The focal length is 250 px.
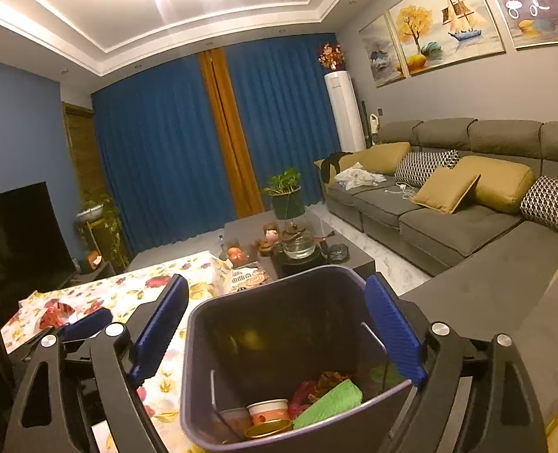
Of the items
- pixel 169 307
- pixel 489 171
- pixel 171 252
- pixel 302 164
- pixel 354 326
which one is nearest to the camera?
pixel 169 307

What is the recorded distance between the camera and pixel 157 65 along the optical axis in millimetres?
2643

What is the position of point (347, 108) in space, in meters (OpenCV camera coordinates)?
(0.901, -1.521, 2.967)

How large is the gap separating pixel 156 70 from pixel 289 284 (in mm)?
3599

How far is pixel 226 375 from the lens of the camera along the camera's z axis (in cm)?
31.4

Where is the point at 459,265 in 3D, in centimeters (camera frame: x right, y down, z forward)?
(72.0, 16.8, 81.8)

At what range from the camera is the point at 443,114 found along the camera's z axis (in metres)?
1.818

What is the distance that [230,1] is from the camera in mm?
1937

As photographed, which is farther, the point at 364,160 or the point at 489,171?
the point at 364,160

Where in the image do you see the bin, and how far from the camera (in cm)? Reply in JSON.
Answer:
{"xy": [194, 354], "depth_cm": 25.4}

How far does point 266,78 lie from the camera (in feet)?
9.785

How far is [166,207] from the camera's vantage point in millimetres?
3171

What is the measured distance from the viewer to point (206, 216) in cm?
330.8

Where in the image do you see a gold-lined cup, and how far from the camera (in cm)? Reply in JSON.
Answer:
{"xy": [269, 428], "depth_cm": 29.5}

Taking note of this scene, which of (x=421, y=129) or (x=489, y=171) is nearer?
(x=489, y=171)

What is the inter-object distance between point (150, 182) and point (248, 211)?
4.620 ft

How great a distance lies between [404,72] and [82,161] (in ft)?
12.566

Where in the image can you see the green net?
(330, 401)

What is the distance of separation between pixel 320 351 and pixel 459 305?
55.9 centimetres

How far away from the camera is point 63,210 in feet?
5.842

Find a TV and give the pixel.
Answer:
(2,231)
